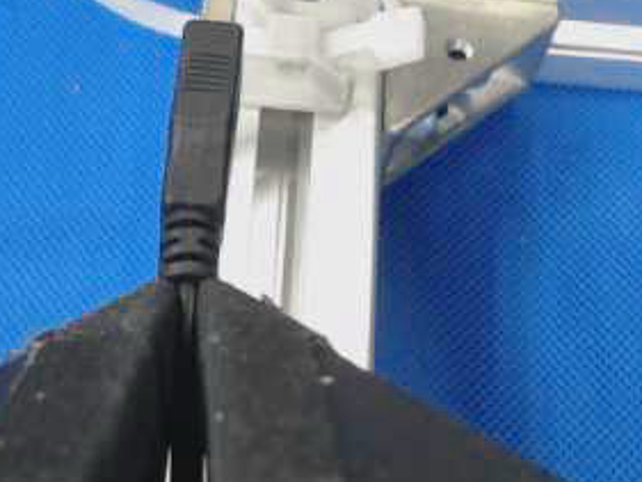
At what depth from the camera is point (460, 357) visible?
24.0 centimetres

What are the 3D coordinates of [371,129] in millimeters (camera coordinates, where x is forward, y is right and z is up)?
(226, 8, 17)

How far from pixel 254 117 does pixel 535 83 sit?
63 mm

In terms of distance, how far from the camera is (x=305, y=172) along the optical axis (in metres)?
0.227

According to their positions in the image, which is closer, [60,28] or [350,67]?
[350,67]

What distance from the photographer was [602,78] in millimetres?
261

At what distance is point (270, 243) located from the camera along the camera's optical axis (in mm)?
225

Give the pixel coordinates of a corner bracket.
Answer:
[469, 69]

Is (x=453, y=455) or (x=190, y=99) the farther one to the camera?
(x=190, y=99)

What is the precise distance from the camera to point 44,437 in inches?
3.81

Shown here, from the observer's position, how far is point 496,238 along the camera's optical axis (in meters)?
0.252

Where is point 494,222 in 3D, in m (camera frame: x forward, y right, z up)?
(0.253, 0.029, 0.003)

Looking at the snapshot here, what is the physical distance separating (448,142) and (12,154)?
75 mm

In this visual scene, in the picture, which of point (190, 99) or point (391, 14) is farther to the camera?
point (391, 14)

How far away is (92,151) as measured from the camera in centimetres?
25.4

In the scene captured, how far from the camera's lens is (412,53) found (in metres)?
0.223

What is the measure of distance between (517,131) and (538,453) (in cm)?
6.0

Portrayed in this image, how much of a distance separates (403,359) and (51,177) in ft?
0.220
